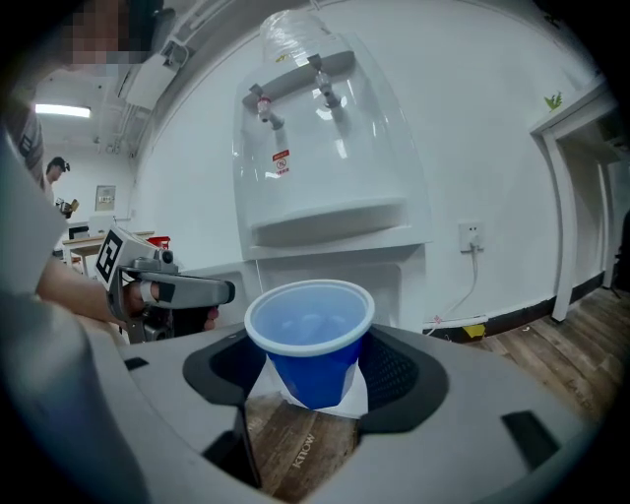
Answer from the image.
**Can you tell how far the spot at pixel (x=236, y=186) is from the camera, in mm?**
Somewhere near 247 mm.

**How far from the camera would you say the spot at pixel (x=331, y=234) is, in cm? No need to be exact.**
The spot at pixel (x=331, y=234) sits about 18 cm away.

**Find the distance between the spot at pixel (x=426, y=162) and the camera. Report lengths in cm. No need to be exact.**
Depth: 35 cm.

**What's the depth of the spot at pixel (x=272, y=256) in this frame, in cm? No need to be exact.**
It's about 23 cm away.

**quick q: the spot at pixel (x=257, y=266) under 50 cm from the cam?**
Yep

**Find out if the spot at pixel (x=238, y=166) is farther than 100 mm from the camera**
Yep

